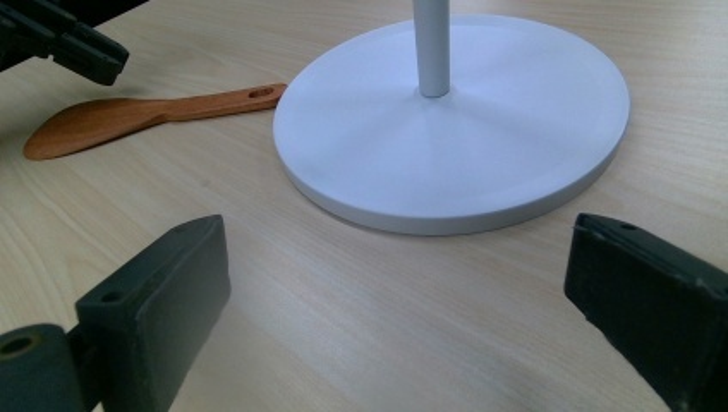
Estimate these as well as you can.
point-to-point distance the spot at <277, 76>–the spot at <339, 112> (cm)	10.0
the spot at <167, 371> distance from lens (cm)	6.4
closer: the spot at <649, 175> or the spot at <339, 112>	spot at <649, 175>
